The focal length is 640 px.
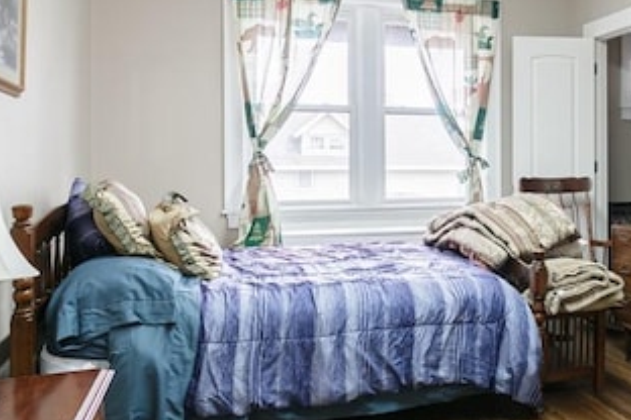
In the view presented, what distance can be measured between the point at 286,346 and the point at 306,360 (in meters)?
0.10

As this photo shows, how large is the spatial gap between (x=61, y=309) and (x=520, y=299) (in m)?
1.85

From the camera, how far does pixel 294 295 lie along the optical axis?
9.03 ft

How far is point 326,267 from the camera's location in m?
3.24

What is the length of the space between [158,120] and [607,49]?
338cm

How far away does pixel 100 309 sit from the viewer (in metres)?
2.49

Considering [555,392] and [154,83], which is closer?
[555,392]

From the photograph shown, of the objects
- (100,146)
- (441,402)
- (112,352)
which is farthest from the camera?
(100,146)

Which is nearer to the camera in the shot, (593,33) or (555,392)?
(555,392)

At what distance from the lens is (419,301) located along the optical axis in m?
2.79

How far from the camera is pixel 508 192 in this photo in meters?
4.72

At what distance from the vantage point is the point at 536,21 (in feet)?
15.6

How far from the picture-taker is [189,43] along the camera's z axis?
14.4 feet

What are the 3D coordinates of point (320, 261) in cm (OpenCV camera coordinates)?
(5, 27, 345)

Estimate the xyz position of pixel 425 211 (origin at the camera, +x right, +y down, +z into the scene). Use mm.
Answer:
(842, 8, 4766)

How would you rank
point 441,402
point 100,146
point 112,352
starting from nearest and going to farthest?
point 112,352 < point 441,402 < point 100,146

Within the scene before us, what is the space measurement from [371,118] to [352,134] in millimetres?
179

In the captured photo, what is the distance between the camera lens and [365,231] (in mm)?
4663

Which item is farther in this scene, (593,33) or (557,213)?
(593,33)

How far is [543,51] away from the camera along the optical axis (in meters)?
4.41

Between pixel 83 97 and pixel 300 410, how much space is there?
7.90ft

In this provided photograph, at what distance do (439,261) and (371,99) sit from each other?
1802mm

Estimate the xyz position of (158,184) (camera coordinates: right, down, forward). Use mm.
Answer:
(-969, -175, 4396)
